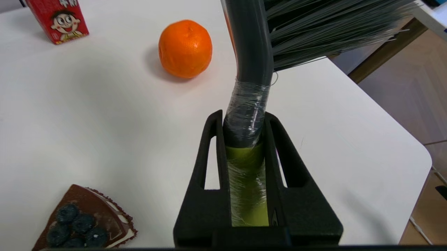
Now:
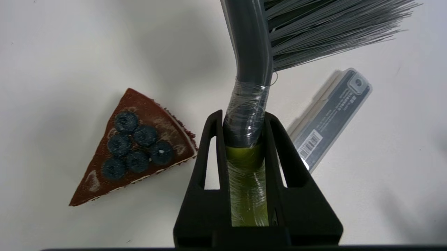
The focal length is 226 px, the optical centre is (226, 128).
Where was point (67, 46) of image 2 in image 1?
[30, 152]
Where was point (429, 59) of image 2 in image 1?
[325, 136]
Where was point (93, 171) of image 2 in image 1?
out of view
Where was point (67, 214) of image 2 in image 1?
out of view
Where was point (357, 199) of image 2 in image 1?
out of view
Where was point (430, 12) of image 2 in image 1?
[318, 103]
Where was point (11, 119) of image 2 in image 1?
out of view
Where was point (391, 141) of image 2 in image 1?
hidden
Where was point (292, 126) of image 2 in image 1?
hidden
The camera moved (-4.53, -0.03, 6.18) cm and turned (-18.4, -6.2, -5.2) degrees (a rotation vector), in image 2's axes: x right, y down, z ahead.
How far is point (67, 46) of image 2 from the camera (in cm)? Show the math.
Match in image 1: (30, 152)
Lens distortion: small
Corrected for the turn = (30, 152) rotated by (18.4, 6.2, 5.2) degrees = (66, 64)
Shift in y = 64 - 46 = 18 px
Pixels from centre = 64 - 128 = -64 px
Depth = (focal length · move down - pixels from centre · move ahead) / shift = (226 · (-0.03) - (-64) · 6.18) / 18 = (-6.78 - (-395.52)) / 18 = 388.74 / 18 = 21.6 cm
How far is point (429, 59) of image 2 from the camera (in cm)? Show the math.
Match in image 1: (325, 136)
Lens distortion: small
Corrected for the turn = (325, 136) rotated by (18.4, 6.2, 5.2) degrees = (362, 71)
Shift in x = 362 - 429 = -67 px
Pixels from centre = 362 - 226 = 136 px
Depth = (focal length · move right - pixels from centre · move ahead) / shift = (226 · (-4.53) - 136 · 6.18) / (-67) = (-1023.78 - 840.48) / (-67) = -1864.26 / (-67) = 27.8 cm
